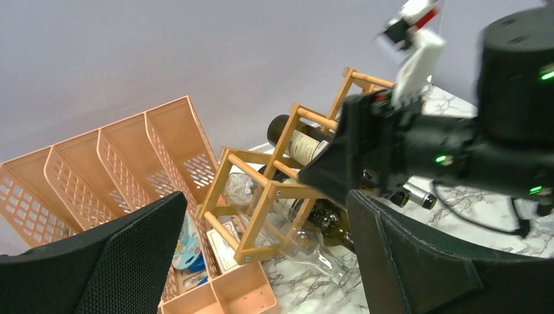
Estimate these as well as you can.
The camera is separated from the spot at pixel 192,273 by 55 cm.
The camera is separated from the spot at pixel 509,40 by 15 cm.
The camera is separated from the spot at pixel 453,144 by 21 cm.
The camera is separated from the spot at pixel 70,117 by 58 cm.
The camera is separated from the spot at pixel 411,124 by 24 cm.
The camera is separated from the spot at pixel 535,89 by 15 cm.
